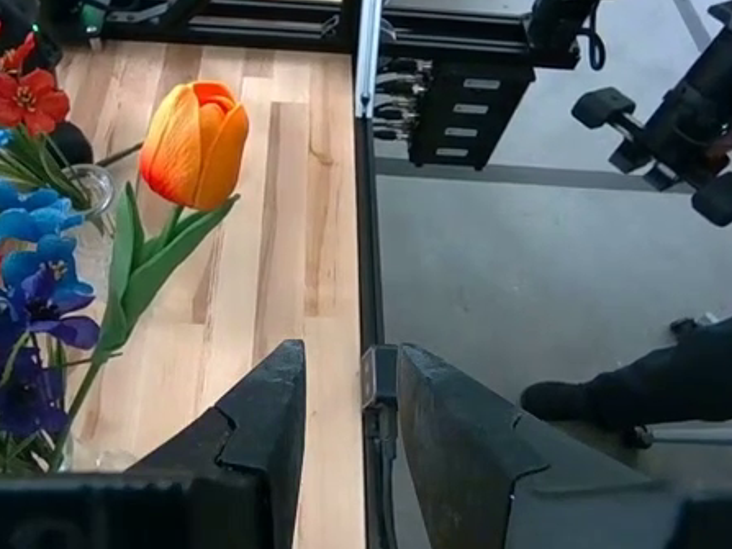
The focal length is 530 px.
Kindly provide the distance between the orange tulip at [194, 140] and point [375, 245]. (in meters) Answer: 0.376
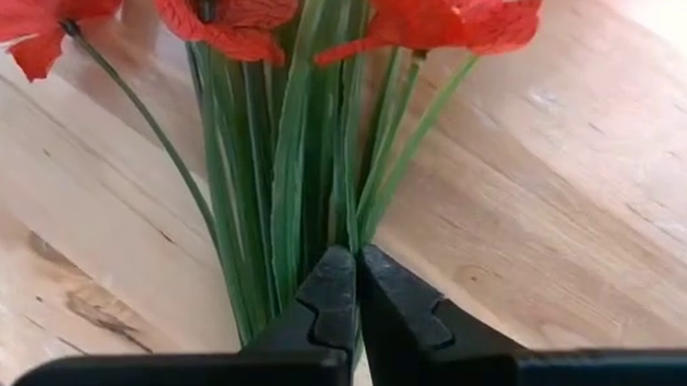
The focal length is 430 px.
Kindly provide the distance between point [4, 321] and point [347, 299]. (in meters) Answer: 0.089
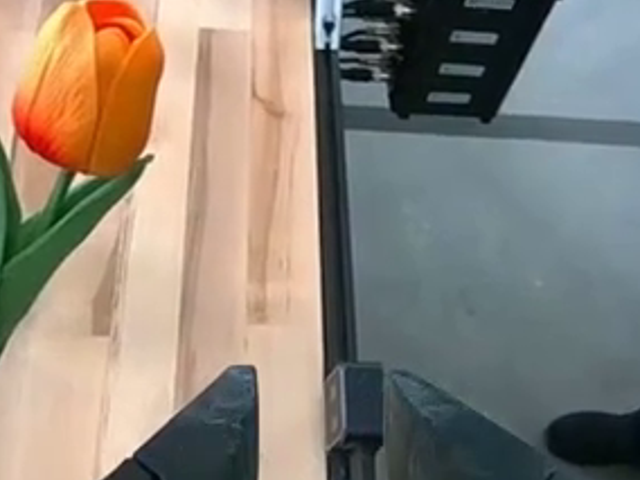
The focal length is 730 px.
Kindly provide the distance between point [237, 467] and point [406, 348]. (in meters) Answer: 1.459
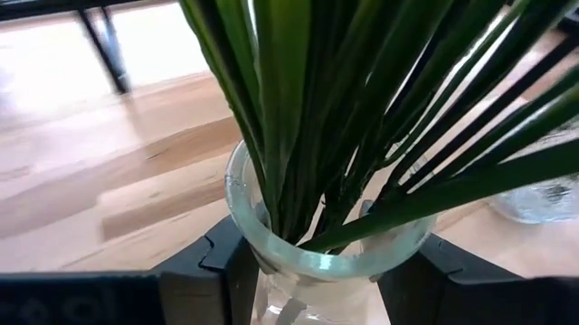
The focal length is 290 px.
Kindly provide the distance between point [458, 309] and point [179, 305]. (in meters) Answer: 0.050
